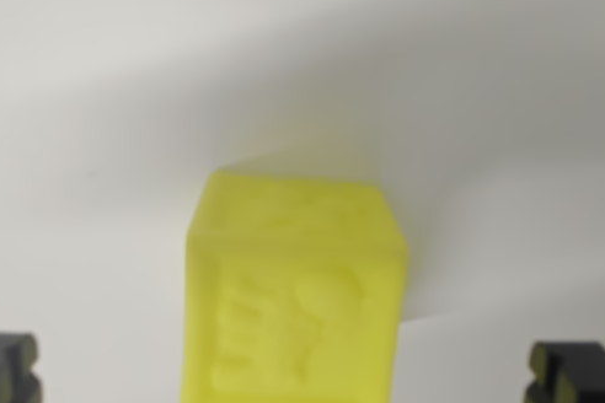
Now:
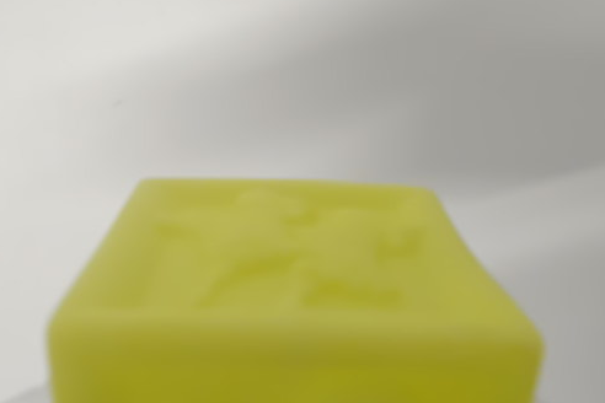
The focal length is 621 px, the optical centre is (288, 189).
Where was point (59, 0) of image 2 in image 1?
[30, 61]
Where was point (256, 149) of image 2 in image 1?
hidden
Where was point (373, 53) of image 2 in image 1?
[381, 131]
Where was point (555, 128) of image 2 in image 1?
[579, 219]
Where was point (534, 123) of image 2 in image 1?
[556, 213]
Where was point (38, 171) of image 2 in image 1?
[0, 246]
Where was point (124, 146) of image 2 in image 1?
[99, 222]
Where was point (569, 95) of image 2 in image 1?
[597, 185]
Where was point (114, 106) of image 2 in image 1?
[89, 178]
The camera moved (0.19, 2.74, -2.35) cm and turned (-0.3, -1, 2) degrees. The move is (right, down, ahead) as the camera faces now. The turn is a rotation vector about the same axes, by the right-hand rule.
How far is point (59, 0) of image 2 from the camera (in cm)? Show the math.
Match in image 1: (30, 61)
Lens distortion: small
Corrected for the turn = (30, 61) rotated by (0.3, 1, -2) degrees = (38, 67)
Parallax in y = 67 - 0 = 67 px
Pixels from centre = 67 - 189 = -122 px
Depth = (focal length * move down - pixels from centre * move ahead) / parallax = (621 * 2.74 - (-122) * (-2.35)) / 67 = (1701.54 - 286.7) / 67 = 1414.84 / 67 = 21.1 cm
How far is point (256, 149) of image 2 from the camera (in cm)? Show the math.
Match in image 1: hidden, so can't triangulate
Depth by eye ≈ 22.7 cm
